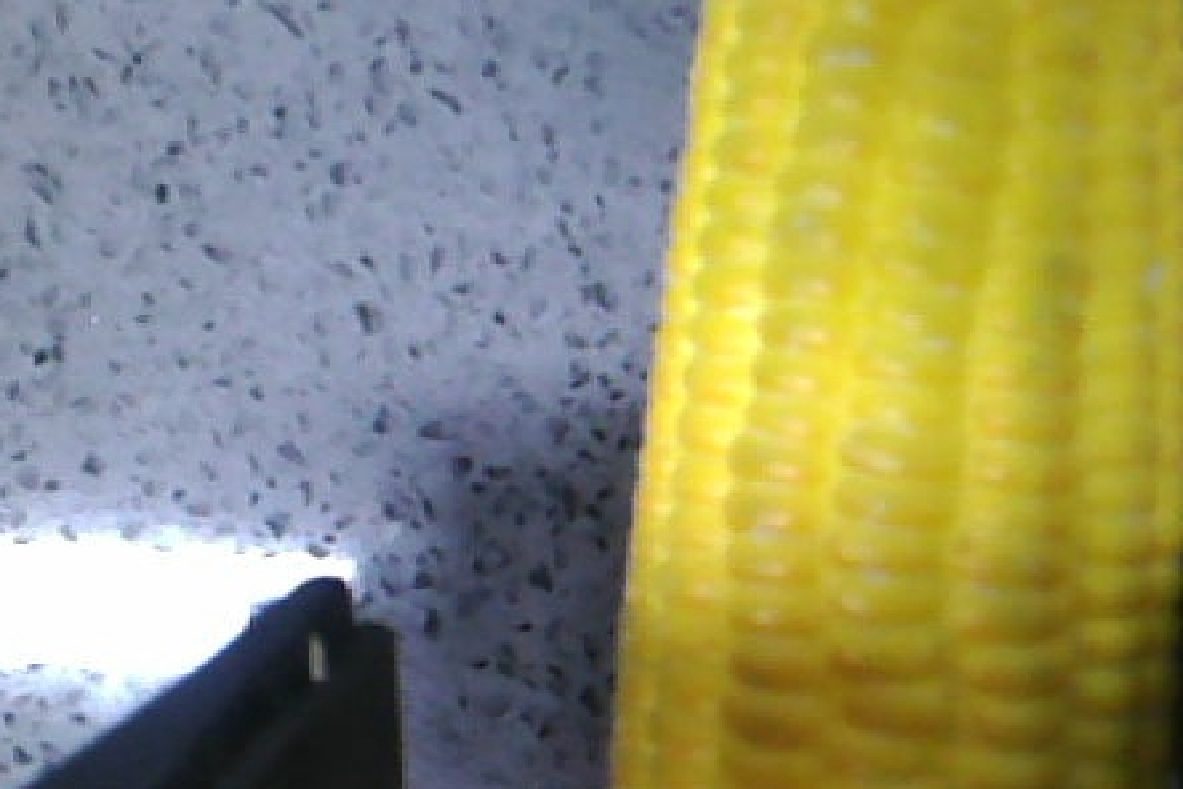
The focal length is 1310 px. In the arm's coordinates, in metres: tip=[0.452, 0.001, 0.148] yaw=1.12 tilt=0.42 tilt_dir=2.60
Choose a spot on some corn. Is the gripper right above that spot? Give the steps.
Corn: pixel (896, 699)
Spot straight below the gripper: (782, 662)
Error right in the picture ≈ 0.007 m
Error up in the picture ≈ 0.001 m
Picture right, in the arm's axes = (cos(yaw), sin(yaw)) = (cos(1.12), sin(1.12)) = (0.436, 0.900)
Picture up, in the arm's axes = (-sin(yaw), cos(yaw)) = (-0.900, 0.436)
Move = error right × picture right + error up × picture up = 0.007 × (0.436, 0.900) + 0.001 × (-0.900, 0.436) = (0.002, 0.007) m
Target = tip + move = (0.452, 0.001) + (0.002, 0.007) = (0.454, 0.008) m
Distance to move = √(0.002² + 0.007²) = 0.007 m
Lined up (within 0.02 m)? 0.007 < 0.02, so yes
